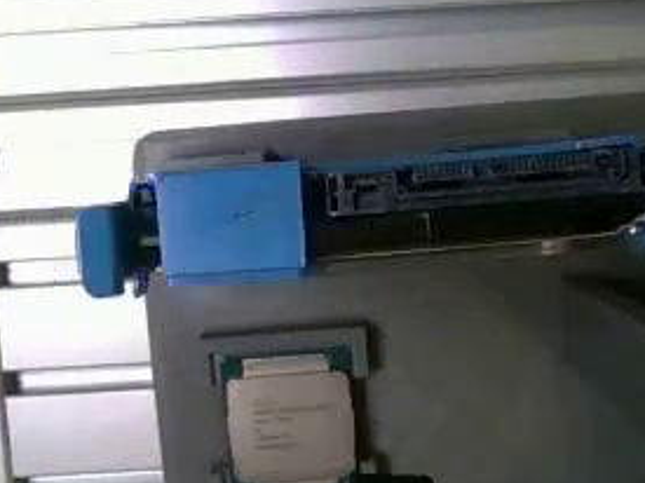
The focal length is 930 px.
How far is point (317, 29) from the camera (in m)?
0.315
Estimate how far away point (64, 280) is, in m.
0.324
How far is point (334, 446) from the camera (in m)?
0.307
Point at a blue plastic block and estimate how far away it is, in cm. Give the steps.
Pixel: (231, 219)
Endpoints: (160, 230), (300, 219)
Apparent size = √((300 − 160)² + (230 − 219)²) = 140 px
Physical size ≈ 2.5 cm
Distance from the camera = focal length × physical size ÷ apparent size = 930 × 2.5 ÷ 140 = 16.6 cm
